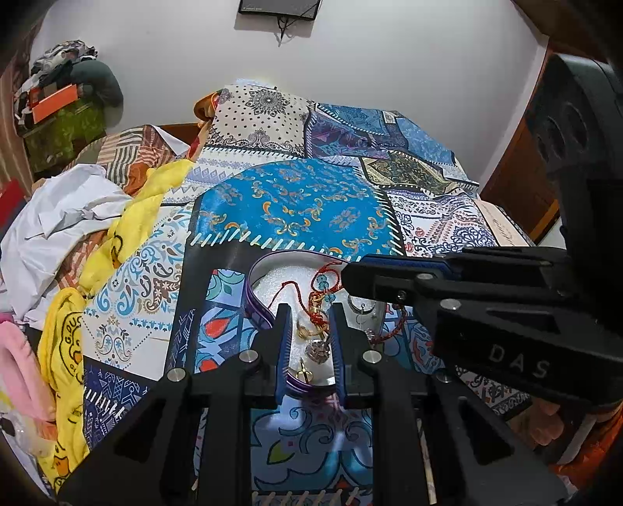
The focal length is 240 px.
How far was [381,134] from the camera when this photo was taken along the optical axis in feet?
2.182

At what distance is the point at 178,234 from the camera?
0.193m

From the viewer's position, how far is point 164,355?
14.9cm

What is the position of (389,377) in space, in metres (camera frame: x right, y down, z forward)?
(0.024, 0.040, 0.066)

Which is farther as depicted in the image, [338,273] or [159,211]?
[159,211]

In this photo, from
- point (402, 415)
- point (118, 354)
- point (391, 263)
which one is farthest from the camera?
point (118, 354)

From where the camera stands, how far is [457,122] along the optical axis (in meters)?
1.377

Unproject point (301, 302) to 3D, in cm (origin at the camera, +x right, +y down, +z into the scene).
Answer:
(-0.8, 3.5, 15.9)

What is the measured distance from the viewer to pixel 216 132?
0.446 meters

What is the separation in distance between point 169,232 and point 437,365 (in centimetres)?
25.9

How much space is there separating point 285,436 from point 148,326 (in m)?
0.142

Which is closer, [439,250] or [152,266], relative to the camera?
[152,266]

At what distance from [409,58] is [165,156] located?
1.432m

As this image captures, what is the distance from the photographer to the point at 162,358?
0.483 feet

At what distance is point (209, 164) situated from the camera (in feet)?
1.373

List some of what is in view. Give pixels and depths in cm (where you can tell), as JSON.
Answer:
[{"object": "silver pendant", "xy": [319, 350], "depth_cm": 13.6}, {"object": "thin gold ring", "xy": [306, 333]}, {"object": "wooden door", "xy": [518, 183]}, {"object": "yellow garment", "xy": [129, 230], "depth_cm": 25.1}]

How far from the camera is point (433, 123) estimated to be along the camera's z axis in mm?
1390
